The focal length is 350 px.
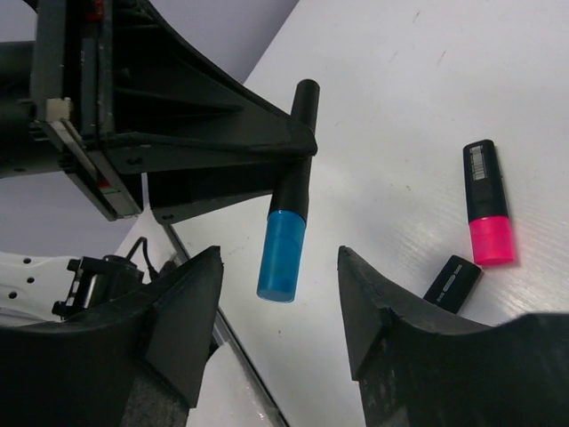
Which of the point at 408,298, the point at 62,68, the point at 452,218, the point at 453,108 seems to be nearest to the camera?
the point at 408,298

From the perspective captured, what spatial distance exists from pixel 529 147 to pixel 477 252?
0.096 m

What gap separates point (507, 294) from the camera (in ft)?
0.788

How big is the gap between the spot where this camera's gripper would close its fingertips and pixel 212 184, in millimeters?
49

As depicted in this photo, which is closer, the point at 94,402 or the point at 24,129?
the point at 94,402

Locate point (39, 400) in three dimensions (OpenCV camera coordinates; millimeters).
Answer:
(-36, 27, 49)

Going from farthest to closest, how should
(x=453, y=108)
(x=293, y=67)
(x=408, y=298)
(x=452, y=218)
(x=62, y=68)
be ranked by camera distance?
(x=293, y=67) → (x=453, y=108) → (x=452, y=218) → (x=62, y=68) → (x=408, y=298)

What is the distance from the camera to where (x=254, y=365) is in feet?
1.191

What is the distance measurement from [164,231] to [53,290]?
0.256 metres

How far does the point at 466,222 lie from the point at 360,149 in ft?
0.483

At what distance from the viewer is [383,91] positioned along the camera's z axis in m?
0.400

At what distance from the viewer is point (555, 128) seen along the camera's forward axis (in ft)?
0.861

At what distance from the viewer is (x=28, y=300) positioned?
34.3 centimetres

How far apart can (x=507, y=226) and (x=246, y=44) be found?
1.914ft

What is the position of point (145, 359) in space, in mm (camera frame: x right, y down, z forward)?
(-32, 32, 75)

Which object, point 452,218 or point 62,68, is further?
point 452,218

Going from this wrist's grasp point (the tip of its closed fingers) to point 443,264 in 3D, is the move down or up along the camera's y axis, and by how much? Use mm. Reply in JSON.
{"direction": "down", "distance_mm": 24}

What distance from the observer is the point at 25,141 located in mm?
139

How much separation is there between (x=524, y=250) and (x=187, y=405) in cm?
24.3

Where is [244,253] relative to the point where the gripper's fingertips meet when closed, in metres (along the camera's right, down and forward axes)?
(-0.056, 0.036, 0.299)

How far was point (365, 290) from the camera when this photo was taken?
3.75 inches

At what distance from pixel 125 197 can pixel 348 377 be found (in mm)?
237

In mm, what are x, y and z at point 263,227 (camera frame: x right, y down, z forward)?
(-36, 21, 443)

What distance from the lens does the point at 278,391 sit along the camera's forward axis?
1.086ft

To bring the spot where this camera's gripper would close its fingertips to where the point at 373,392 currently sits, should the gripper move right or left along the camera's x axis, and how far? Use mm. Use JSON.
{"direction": "right", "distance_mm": 26}

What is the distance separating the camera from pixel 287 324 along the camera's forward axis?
1.169 feet

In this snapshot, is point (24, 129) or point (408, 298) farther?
point (24, 129)
